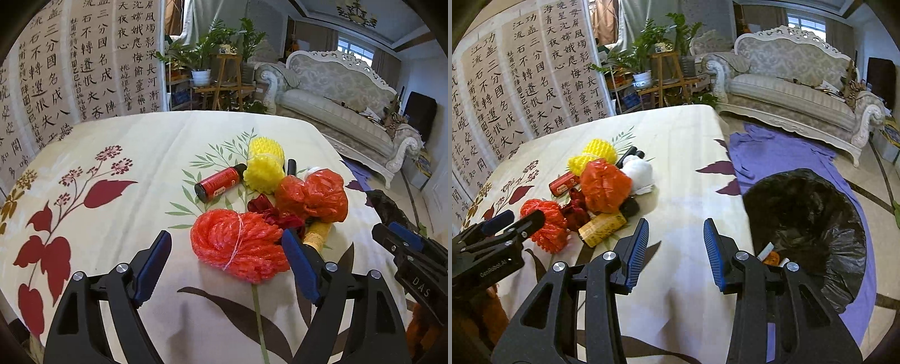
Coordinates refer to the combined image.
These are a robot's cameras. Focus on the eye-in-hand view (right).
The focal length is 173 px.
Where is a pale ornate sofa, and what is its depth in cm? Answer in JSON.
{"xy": [787, 89], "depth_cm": 108.9}
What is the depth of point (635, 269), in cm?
7.4
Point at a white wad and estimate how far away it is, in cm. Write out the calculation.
Pixel: (638, 170)
Edges: (630, 154), (646, 193)
Apparent size = √((646 − 630)² + (193 − 154)²) = 42 px
Real size ≈ 4.9 cm
Distance from the camera = focal length × real size / apparent size = 173 × 4.9 / 42 = 20.2 cm
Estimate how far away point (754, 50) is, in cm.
147.2
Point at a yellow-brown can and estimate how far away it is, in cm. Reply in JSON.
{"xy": [603, 228], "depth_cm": 15.3}
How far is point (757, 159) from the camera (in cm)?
114.9
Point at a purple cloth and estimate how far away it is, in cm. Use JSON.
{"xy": [773, 151], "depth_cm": 118.9}
